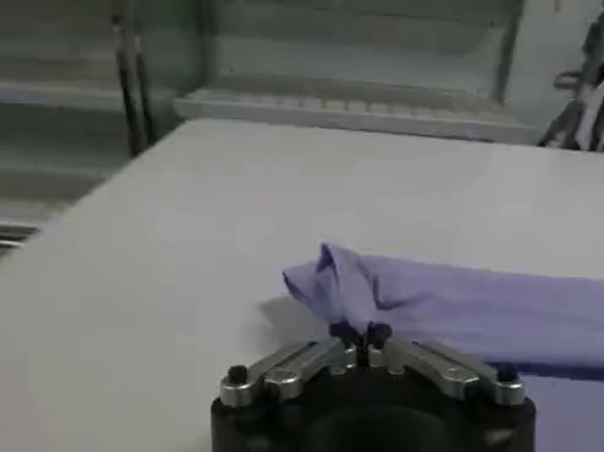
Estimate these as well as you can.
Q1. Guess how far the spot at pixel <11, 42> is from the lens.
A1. 134.5 centimeters

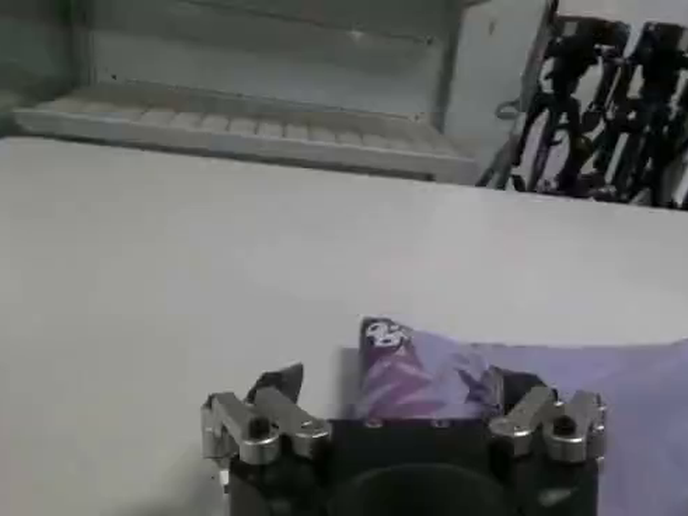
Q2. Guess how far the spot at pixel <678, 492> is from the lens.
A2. 20.1 centimeters

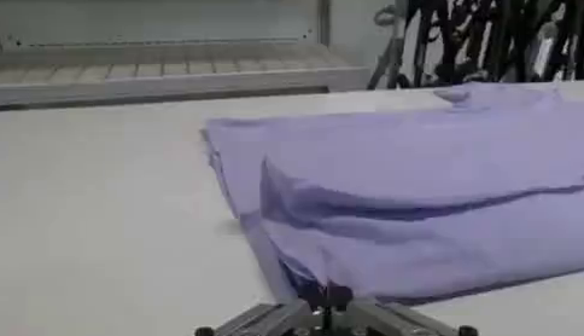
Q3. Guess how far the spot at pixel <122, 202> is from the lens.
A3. 30.9 centimeters

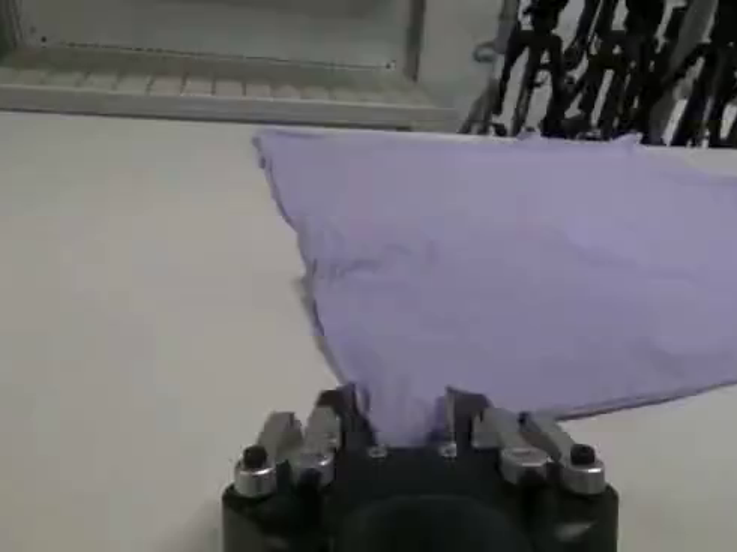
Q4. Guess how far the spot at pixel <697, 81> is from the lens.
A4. 134.3 centimeters

